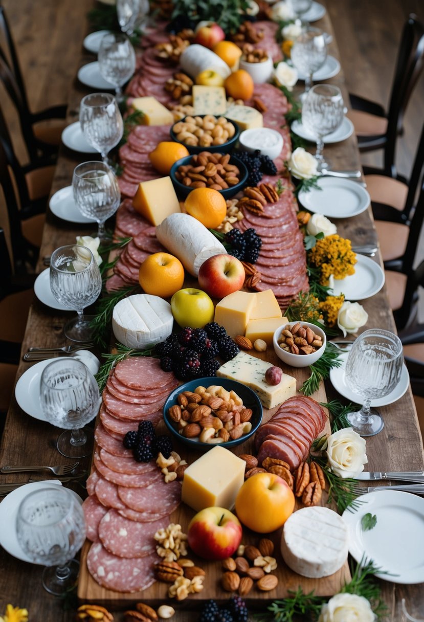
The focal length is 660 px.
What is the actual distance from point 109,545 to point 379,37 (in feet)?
20.1

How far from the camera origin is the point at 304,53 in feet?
10.6

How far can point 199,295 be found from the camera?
2014 millimetres

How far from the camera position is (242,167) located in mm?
2598

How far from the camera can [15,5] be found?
270 inches

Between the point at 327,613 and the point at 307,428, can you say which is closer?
the point at 327,613

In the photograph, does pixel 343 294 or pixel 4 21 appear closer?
pixel 343 294

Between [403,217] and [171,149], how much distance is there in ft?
4.34

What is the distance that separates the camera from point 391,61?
19.9 ft

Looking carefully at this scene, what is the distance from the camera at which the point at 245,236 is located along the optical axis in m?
2.29

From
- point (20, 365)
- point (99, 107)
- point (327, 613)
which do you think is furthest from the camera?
point (99, 107)

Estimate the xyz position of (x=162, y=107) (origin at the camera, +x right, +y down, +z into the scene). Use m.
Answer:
(-0.23, -0.94, 3.04)

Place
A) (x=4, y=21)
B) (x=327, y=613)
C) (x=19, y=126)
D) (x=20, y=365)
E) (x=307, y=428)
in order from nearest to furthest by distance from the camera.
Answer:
(x=327, y=613) < (x=307, y=428) < (x=20, y=365) < (x=4, y=21) < (x=19, y=126)

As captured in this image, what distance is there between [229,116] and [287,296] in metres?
1.08

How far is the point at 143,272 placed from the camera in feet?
6.95

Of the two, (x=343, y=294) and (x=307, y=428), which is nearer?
(x=307, y=428)

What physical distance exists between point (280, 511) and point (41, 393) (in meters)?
0.64

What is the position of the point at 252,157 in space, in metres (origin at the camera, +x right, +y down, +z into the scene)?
(0.17, -0.63, 2.70)

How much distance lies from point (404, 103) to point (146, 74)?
4.78 feet

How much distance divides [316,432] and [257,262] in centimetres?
74

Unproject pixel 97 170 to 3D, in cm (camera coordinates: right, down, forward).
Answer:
(-42, -52, 241)

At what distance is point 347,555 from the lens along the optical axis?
60.4 inches

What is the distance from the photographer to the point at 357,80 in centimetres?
584
